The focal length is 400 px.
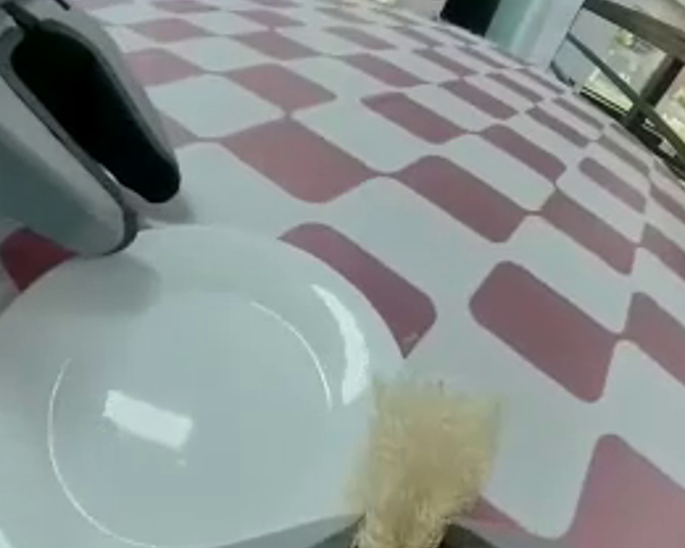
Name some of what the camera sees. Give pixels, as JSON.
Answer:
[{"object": "scrubber", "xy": [417, 478]}]

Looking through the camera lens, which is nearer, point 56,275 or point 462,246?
point 56,275

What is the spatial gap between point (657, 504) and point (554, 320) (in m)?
0.11

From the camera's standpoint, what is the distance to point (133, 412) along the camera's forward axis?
0.12 metres

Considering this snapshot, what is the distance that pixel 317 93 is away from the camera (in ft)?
1.08

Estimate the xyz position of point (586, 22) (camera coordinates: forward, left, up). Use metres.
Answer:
(3.735, -2.704, 3.038)

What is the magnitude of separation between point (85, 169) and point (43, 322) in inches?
2.30

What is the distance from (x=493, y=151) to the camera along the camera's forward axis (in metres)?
0.33

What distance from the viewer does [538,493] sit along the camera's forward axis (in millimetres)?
129

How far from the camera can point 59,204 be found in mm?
127

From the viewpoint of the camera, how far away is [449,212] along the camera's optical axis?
0.25m

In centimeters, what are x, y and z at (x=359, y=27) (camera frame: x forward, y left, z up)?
(53.2, -1.6, 35.5)

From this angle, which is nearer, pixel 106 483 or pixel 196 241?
pixel 106 483

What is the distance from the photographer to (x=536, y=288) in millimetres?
213

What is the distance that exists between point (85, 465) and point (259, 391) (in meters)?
0.06

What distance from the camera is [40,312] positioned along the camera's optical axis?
13.8cm

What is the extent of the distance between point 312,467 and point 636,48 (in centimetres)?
601.1

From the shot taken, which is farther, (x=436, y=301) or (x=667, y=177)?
(x=667, y=177)
